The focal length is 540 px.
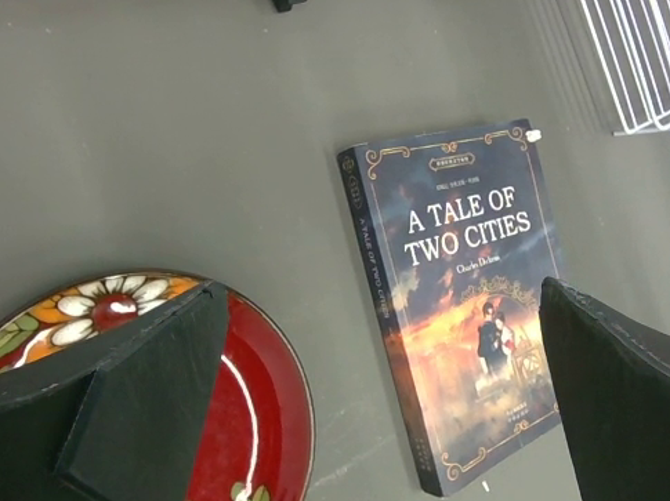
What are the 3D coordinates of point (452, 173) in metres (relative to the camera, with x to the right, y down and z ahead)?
(0.075, -0.050, 0.339)

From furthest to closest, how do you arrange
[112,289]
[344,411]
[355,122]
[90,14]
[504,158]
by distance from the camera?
[504,158], [355,122], [344,411], [90,14], [112,289]

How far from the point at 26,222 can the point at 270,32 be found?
163 mm

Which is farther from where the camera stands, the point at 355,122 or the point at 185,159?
the point at 355,122

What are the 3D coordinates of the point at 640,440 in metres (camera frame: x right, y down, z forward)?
(0.051, 0.032, 0.088)

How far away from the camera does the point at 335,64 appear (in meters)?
0.330

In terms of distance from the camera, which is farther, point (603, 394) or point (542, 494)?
point (542, 494)

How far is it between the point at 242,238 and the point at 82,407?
0.206m

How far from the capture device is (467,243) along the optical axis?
33.9 centimetres

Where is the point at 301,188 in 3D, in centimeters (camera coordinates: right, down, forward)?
(-1.8, -3.6, 30.9)

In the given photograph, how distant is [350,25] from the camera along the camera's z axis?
339 mm

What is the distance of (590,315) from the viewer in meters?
0.110

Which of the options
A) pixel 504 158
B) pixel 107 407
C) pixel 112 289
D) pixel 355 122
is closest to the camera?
pixel 107 407

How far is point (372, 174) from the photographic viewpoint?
31.0 centimetres

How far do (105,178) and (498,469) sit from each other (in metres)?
0.298

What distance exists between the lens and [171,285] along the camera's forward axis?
252mm

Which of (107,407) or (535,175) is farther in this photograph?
(535,175)

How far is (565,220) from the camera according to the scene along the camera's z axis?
42.5 centimetres

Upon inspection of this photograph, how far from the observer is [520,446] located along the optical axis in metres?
0.342

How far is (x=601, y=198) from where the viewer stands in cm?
45.3

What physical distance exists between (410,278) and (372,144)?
82 millimetres

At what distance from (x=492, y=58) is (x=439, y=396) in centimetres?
25.8

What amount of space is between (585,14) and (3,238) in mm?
492
